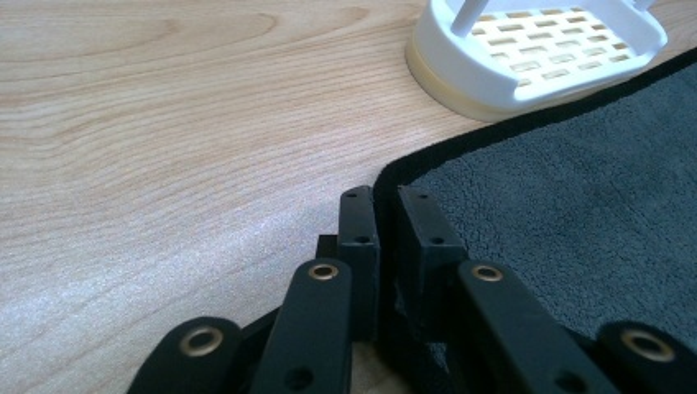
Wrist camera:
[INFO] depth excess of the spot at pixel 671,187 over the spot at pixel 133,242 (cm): 6.2
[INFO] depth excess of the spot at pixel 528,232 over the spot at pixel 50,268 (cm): 2.8
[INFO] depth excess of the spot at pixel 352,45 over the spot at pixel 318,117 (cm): 2.9
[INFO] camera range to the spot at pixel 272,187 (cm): 11.4
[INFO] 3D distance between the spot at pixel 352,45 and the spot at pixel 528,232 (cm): 11.0
